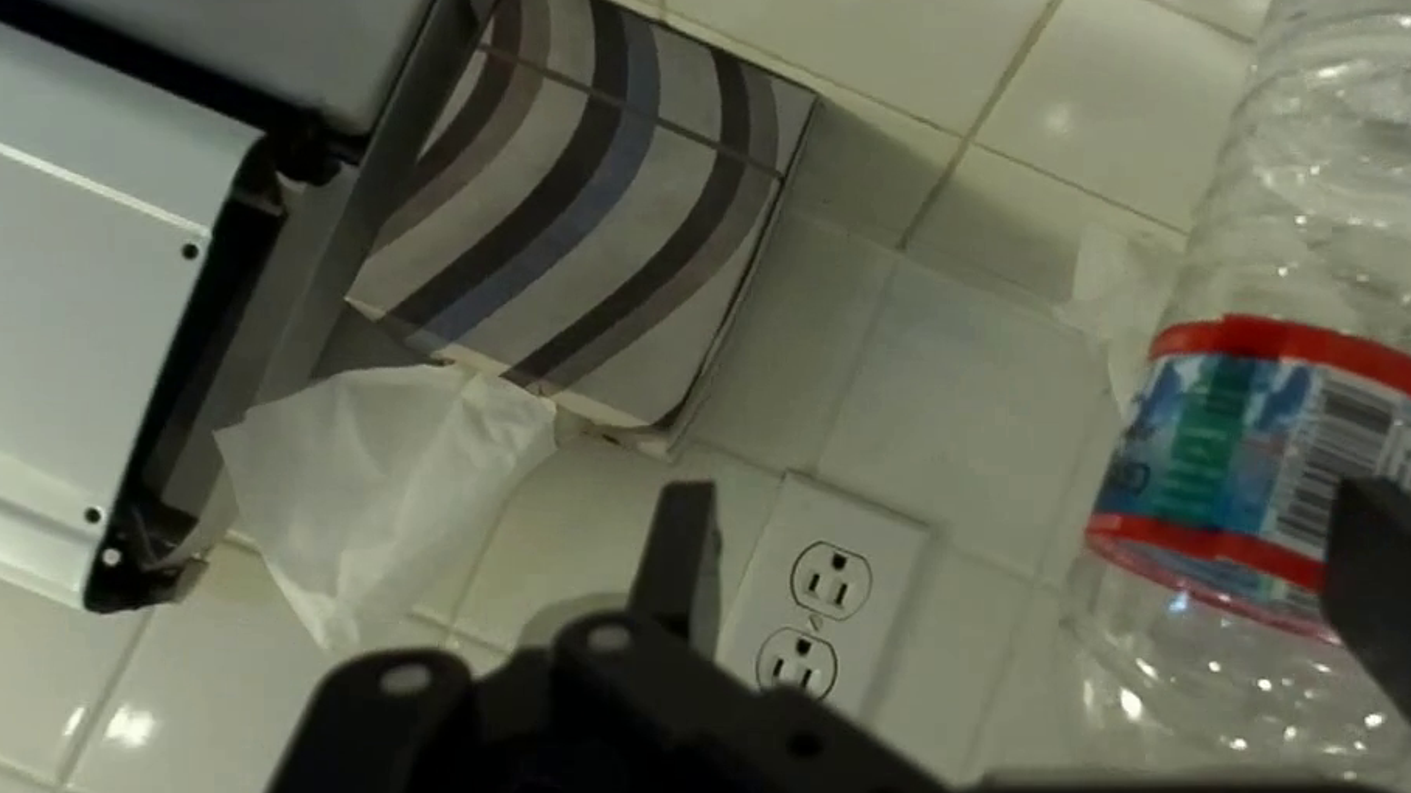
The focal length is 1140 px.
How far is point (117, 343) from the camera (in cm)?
36.3
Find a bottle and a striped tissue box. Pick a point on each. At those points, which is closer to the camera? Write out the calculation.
Bottle: pixel (1345, 349), depth: about 17.9 cm
Striped tissue box: pixel (558, 264), depth: about 38.0 cm
Depths: 17.9 < 38.0
Closer to the camera: bottle
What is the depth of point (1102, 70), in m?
0.312
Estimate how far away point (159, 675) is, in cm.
45.6
